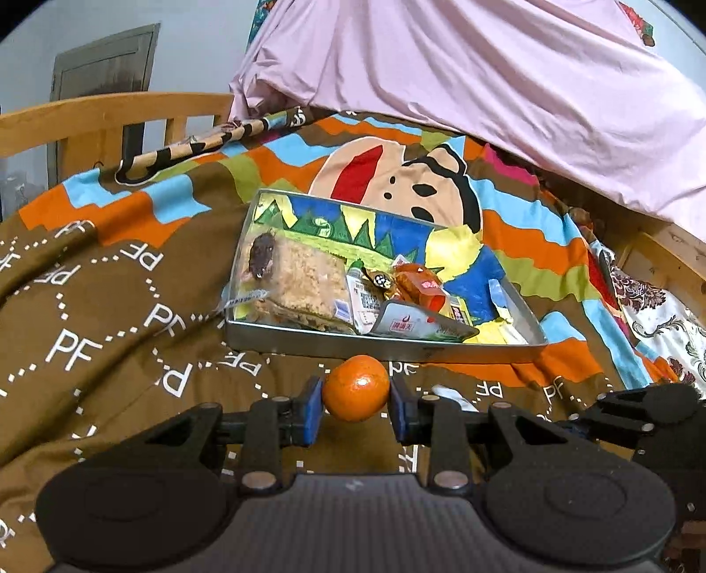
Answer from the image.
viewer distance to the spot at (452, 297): 41 centimeters
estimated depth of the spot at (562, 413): 29 centimeters
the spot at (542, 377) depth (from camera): 34 centimeters
